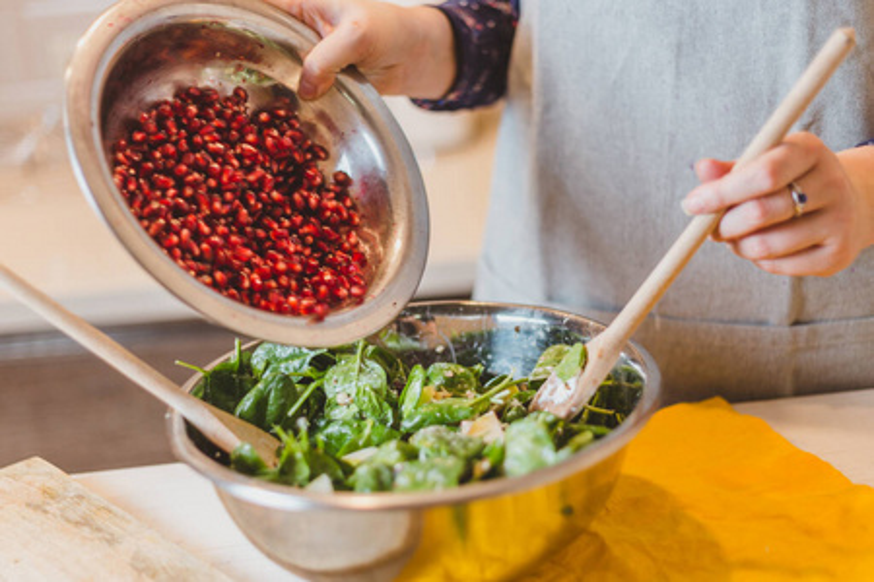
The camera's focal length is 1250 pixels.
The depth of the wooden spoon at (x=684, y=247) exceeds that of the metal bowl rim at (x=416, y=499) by ten centimetres.
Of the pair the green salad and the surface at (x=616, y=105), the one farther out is the surface at (x=616, y=105).
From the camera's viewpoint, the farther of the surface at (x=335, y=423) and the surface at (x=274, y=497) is the surface at (x=335, y=423).
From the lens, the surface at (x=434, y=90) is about one hundred six centimetres away.
